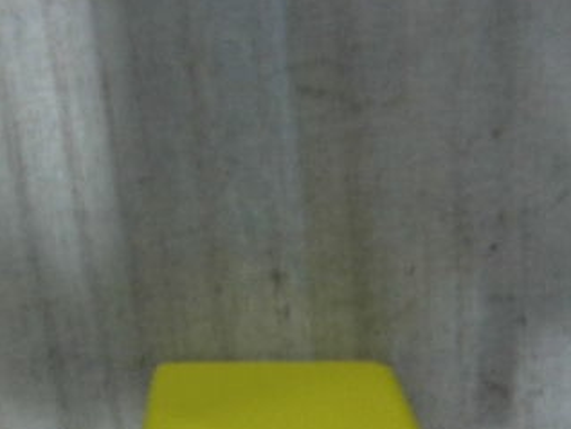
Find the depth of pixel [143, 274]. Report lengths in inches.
6.4 inches
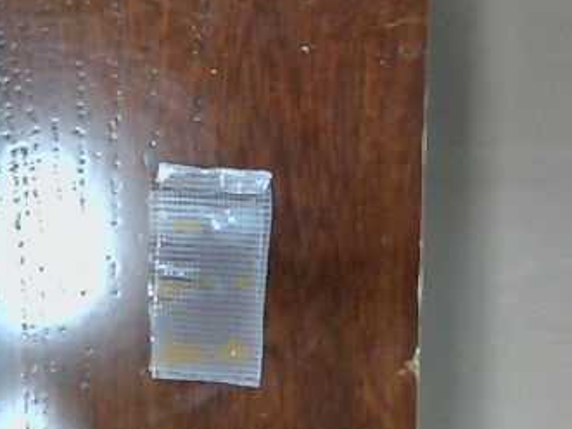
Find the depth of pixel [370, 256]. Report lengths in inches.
8.9 inches
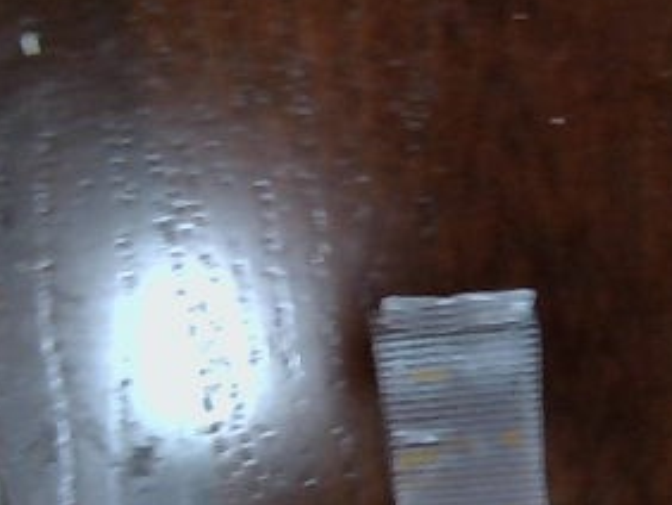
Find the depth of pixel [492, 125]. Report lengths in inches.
8.9 inches
